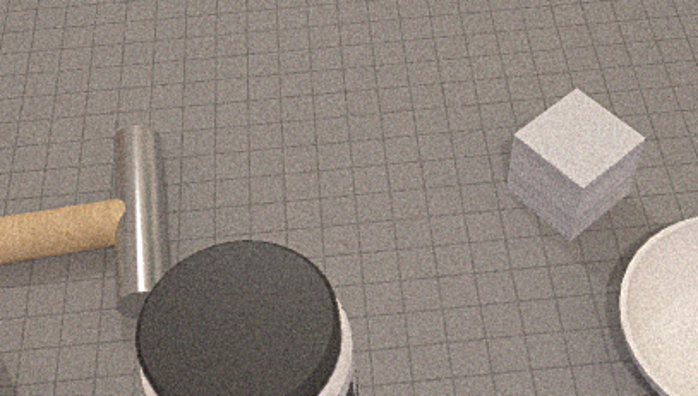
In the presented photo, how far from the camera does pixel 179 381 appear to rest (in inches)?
11.48

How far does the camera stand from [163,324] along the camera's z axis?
0.999 feet

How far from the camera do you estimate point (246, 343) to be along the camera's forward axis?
0.978 feet

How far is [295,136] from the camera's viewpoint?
53.9cm

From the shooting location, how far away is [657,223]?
486mm

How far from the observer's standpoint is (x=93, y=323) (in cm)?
47.2
